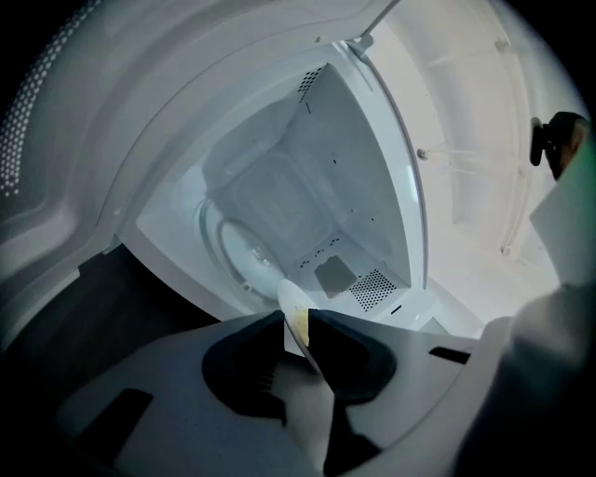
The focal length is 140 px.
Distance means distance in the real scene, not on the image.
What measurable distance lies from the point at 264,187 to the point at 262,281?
231mm

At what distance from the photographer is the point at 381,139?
82 mm

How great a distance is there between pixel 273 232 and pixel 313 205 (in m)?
0.12

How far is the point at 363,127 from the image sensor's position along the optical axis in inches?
3.26

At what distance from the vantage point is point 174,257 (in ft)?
0.32

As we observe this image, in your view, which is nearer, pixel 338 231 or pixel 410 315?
pixel 410 315

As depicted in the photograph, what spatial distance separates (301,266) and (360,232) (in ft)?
0.59

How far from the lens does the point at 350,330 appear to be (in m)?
0.07

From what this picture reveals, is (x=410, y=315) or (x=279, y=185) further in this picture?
(x=279, y=185)

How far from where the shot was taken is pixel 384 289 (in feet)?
0.67

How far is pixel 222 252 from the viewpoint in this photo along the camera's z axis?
156mm

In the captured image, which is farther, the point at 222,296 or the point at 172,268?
the point at 222,296

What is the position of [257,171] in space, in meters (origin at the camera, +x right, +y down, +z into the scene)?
(-0.091, -0.162, 0.302)

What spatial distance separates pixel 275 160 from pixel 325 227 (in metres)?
0.22

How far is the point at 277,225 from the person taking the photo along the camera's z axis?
35.9cm

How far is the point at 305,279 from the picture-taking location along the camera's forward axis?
0.34 m

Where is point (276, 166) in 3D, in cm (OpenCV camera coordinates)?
(-4.9, -17.9, 31.0)
